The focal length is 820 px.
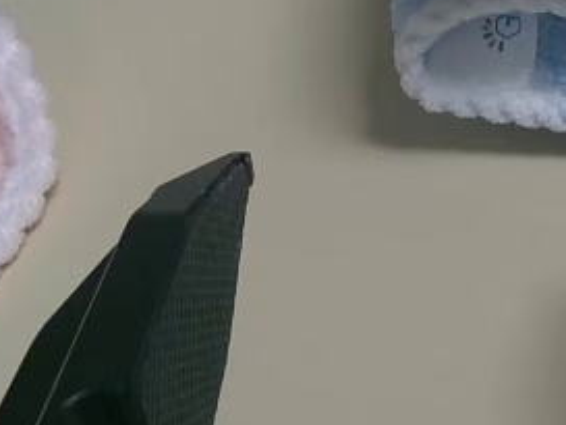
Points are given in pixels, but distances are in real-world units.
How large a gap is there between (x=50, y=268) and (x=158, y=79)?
0.073 meters

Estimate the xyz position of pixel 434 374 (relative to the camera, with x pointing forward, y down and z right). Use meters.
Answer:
(0.180, 0.035, 0.033)

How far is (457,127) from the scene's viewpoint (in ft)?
0.746

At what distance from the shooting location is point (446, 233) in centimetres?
20.4

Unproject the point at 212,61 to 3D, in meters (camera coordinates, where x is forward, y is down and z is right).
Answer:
(0.265, -0.049, -0.022)

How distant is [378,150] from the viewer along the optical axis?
0.227 metres

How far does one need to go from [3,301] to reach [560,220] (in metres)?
0.139

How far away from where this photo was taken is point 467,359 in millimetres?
181

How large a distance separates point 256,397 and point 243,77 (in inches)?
4.31

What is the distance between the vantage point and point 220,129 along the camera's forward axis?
9.56 inches

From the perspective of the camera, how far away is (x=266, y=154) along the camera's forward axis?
23.3 centimetres

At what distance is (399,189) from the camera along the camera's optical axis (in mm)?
217

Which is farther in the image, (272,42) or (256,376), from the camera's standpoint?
(272,42)

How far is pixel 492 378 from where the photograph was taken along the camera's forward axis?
17.6 centimetres

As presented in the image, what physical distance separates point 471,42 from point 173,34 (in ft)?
0.395

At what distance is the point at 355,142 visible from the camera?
231mm

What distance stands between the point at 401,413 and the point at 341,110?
0.097 m

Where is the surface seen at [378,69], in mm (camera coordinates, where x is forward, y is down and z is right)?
(250, -44, 30)

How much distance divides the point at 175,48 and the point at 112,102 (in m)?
0.029
